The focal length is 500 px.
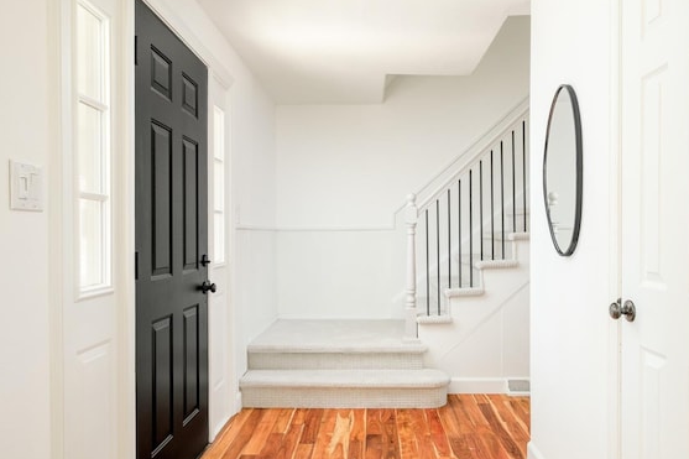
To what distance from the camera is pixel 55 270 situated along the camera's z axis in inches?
62.1

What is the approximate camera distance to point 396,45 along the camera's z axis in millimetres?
3486

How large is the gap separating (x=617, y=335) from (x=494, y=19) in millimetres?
2115

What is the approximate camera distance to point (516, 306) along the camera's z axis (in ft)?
12.7

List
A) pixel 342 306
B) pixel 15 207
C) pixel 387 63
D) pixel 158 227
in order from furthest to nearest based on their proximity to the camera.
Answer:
pixel 342 306 → pixel 387 63 → pixel 158 227 → pixel 15 207

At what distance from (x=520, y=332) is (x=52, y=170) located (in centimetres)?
337

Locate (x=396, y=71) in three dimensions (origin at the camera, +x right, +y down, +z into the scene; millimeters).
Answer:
(420, -1271, 4045)

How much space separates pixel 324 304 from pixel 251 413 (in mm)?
1874

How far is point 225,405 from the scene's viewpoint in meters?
3.37

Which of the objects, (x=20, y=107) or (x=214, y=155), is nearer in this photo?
(x=20, y=107)

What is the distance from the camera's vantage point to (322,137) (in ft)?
17.4

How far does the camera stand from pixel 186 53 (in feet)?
8.88

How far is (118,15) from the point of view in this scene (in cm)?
203

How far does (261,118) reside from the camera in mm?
4559

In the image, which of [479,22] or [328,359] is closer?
[479,22]

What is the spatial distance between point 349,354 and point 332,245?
1.61m

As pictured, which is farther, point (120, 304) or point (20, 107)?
point (120, 304)

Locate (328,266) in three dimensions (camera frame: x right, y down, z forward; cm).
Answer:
(-17, 39, 529)

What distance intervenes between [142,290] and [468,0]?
2.26 meters

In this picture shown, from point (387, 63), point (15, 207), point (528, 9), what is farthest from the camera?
point (387, 63)

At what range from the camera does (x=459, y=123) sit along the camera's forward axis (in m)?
5.14

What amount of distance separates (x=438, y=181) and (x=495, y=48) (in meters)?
1.44

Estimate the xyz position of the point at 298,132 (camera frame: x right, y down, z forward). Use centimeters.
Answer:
(-48, -101, 530)
